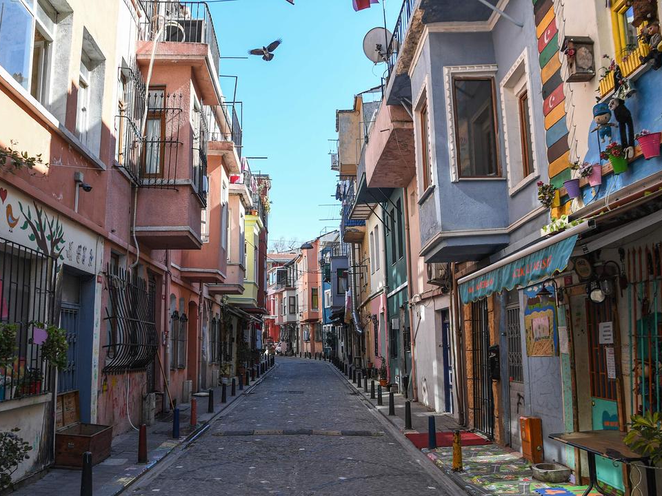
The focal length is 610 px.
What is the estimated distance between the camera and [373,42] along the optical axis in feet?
59.1

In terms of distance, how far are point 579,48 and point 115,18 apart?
807 cm

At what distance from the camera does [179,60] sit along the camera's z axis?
12.5 metres

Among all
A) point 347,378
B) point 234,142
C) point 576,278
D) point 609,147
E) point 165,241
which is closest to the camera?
point 609,147

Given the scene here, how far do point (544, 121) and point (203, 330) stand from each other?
15733 mm

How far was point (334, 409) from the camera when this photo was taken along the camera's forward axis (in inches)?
645

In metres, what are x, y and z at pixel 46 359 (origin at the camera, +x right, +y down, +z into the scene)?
(-3.70, 1.45, 7.79)

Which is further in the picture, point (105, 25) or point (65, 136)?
point (105, 25)

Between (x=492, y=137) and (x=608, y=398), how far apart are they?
4.87 metres

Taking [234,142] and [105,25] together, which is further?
[234,142]

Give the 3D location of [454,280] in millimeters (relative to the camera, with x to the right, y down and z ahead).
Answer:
(2625, 684, 13191)

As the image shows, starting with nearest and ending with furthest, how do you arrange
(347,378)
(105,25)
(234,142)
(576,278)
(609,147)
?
1. (609,147)
2. (576,278)
3. (105,25)
4. (234,142)
5. (347,378)

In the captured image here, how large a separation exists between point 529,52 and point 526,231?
103 inches

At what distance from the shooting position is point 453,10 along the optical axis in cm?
1037

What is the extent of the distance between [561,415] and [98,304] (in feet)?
24.2

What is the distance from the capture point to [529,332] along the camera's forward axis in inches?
367

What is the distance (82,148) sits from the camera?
363 inches

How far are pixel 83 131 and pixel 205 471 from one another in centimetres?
582

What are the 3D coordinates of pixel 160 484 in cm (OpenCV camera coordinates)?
(-223, 310, 790)

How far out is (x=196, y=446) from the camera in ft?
35.3

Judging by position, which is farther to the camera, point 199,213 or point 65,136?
point 199,213

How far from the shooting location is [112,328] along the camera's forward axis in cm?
1073

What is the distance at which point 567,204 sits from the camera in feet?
25.9
